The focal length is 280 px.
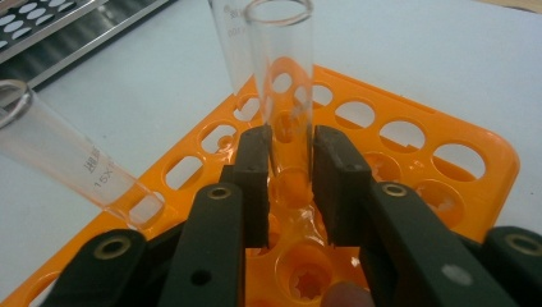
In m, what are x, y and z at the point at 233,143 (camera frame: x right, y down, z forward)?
(-0.017, -0.004, 0.128)

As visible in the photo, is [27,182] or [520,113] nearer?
[520,113]

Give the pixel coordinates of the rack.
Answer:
[474,168]

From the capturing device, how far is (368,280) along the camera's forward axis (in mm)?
71

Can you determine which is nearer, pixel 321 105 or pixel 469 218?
pixel 469 218

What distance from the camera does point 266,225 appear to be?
79 mm

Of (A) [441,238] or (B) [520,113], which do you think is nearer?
(A) [441,238]

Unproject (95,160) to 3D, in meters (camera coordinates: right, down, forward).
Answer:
(-0.049, 0.002, 0.078)

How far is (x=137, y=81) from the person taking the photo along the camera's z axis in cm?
25.2

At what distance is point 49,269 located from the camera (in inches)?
4.27

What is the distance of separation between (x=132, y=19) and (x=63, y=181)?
11.06 inches

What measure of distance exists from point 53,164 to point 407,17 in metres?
0.267

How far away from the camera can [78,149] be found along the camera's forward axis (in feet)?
0.237

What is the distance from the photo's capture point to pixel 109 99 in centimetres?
24.4

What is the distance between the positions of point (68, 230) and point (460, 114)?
0.847 feet

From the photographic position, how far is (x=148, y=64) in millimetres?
263

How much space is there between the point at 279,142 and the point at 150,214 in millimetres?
63

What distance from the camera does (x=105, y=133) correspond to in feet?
0.723
